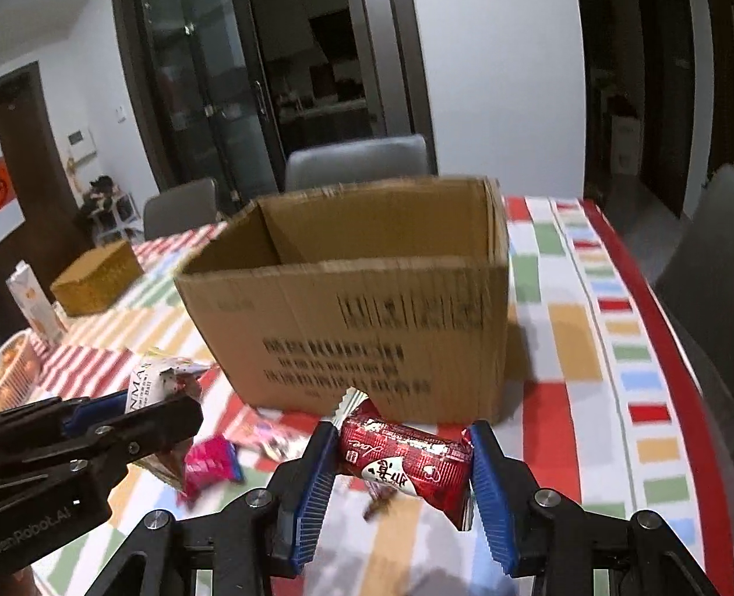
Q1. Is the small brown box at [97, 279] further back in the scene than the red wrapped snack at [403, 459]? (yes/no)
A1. yes

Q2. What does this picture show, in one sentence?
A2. A robot gripper holds a red wrapped snack in front of an open cardboard box on a table with a colourful patterned tablecloth.

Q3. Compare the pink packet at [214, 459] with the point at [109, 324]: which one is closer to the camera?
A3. the pink packet at [214, 459]

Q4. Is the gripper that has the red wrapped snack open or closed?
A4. It is closed on the snack.

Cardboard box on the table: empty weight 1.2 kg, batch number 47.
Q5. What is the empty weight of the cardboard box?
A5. The cardboard box's empty weight is 1.2 kg.

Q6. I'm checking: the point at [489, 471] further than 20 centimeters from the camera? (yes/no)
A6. no

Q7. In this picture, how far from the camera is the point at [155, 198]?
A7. around 97.1 centimeters

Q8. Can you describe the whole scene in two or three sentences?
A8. An open cardboard box stands on a table covered with a colourful striped and checked cloth, with a few wrapped snacks lying near it and a woven box further back. Black robot grippers with blue pads reach in from the near side, and one holds a red packet. Behind the table are grey chairs, dark-framed glass doors and pale walls.

